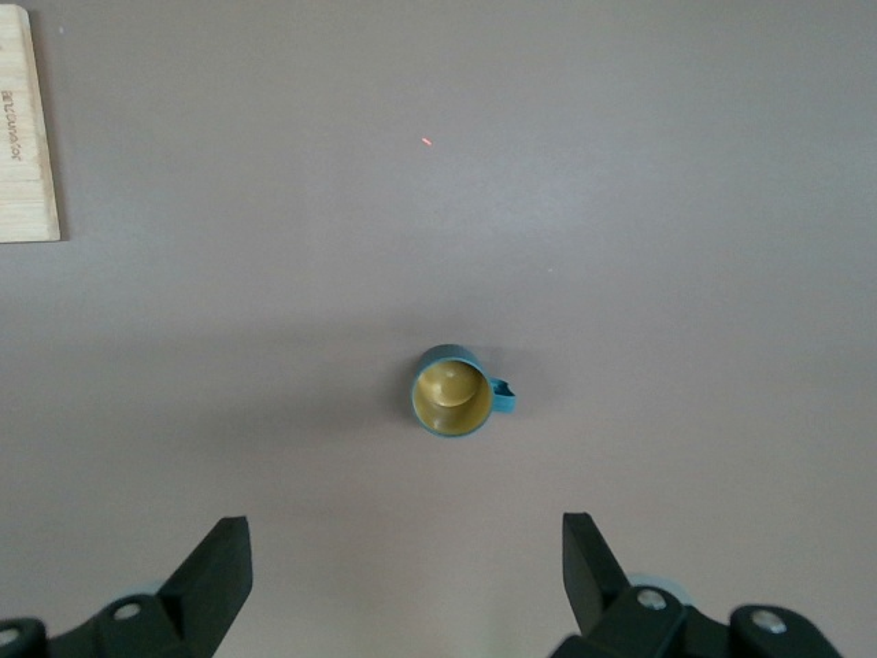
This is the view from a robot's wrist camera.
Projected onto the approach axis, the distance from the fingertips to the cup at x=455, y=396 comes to 44.1 cm.
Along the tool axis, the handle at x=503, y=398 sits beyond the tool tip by 36.4 cm.
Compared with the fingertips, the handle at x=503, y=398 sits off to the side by 7.6 cm right.
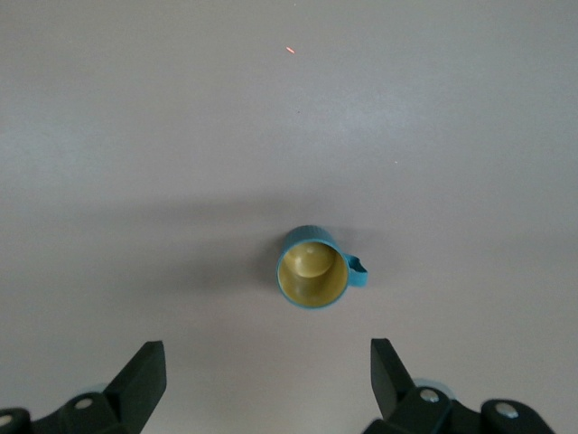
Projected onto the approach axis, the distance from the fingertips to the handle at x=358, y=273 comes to 22.9 cm.
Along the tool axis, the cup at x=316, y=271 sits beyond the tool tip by 30.6 cm.
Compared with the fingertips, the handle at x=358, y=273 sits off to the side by 8.9 cm right.
